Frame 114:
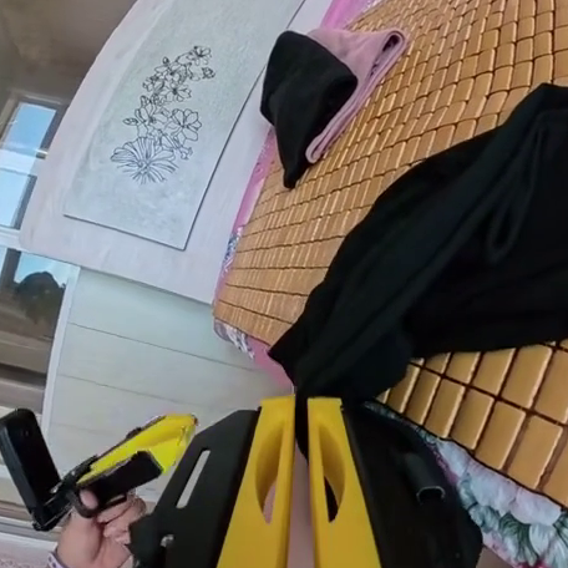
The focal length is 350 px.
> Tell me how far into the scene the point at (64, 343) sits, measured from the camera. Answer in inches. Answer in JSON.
{"answer_in": 35.9}
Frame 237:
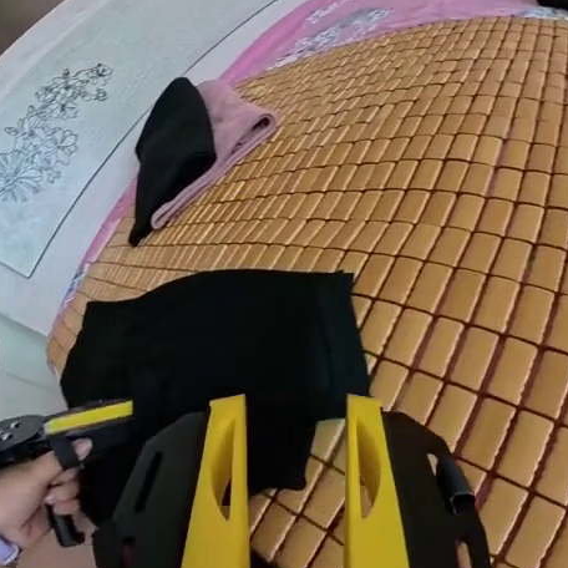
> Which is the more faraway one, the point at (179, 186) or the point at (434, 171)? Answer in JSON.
{"answer": "point at (179, 186)"}
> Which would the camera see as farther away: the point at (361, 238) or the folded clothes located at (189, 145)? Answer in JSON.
{"answer": "folded clothes located at (189, 145)"}
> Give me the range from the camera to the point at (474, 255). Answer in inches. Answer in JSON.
{"answer_in": 8.5}
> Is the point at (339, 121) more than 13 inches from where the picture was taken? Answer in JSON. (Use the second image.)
{"answer": true}
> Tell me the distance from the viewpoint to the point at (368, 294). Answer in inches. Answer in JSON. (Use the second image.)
{"answer_in": 9.6}
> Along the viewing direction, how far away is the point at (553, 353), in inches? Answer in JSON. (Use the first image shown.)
{"answer_in": 6.1}
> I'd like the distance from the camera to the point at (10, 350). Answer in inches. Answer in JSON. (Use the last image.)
{"answer_in": 31.3}
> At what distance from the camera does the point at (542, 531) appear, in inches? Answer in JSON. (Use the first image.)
{"answer_in": 4.7}
